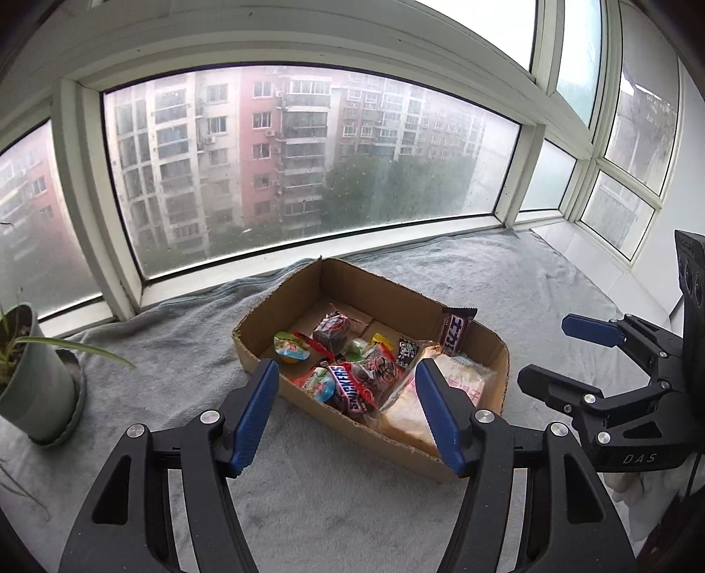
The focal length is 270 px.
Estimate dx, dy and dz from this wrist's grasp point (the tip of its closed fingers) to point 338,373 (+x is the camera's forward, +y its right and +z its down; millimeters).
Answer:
(134, -8, 46)

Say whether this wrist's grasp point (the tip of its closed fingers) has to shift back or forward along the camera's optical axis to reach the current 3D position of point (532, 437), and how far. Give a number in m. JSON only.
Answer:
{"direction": "back", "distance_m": 0.067}

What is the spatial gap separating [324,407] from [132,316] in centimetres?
30.2

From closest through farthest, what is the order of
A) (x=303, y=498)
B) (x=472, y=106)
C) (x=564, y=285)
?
(x=303, y=498), (x=472, y=106), (x=564, y=285)

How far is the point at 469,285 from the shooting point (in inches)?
17.30

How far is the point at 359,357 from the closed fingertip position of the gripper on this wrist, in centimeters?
16.6

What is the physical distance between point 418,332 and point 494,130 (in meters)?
0.51

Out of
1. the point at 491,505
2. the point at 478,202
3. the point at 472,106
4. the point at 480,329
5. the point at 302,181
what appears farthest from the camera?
the point at 478,202

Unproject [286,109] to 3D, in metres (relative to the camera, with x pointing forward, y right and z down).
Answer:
(0.285, -0.079, -0.237)

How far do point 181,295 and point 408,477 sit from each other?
360 mm

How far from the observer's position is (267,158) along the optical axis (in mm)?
320

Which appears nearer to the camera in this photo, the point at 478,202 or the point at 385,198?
the point at 385,198

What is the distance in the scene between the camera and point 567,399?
0.09 metres

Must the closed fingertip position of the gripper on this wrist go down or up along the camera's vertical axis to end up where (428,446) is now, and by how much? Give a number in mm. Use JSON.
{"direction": "down", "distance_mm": 98}

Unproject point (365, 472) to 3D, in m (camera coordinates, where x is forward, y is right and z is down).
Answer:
(0.210, 0.017, 0.165)

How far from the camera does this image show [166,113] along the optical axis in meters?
0.21

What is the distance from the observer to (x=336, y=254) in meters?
0.44

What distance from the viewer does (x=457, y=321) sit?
27.8 cm

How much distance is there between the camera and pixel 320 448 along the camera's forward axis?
0.738 feet

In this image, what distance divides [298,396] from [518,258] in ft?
1.89

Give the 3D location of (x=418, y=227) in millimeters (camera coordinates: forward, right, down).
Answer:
(539, 149, -136)

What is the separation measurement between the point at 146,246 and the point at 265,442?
0.981 ft

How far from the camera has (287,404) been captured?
255 mm

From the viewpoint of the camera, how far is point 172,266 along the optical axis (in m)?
0.34

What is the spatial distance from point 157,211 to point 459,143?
1.790 feet

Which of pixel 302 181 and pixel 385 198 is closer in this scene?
pixel 302 181

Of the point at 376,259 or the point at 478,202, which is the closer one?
the point at 376,259
